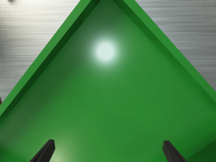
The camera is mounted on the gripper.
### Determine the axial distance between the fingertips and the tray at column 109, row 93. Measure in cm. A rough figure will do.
roughly 7 centimeters

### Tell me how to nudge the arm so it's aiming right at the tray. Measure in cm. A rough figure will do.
right by 0 centimeters / up by 1 centimeter

